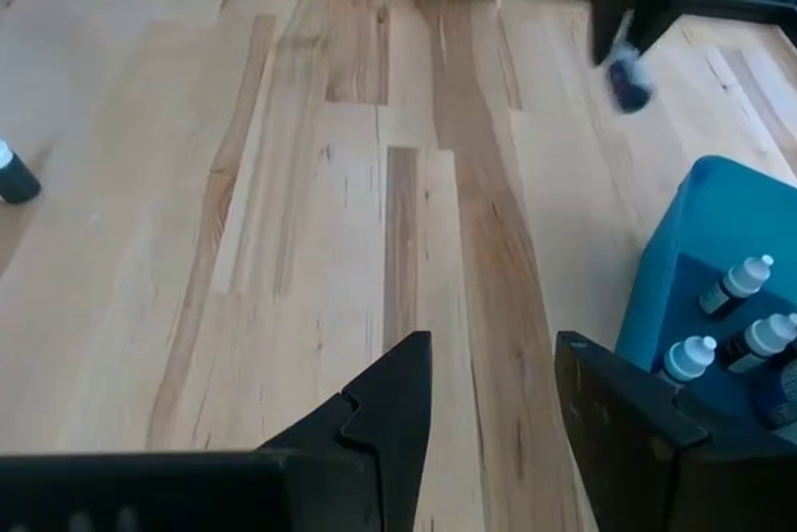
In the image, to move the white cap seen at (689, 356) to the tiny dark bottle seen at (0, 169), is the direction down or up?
up
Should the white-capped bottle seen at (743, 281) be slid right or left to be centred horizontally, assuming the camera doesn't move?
left
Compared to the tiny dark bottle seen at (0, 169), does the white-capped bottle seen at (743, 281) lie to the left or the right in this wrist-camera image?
right
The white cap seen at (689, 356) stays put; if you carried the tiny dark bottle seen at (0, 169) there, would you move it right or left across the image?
right
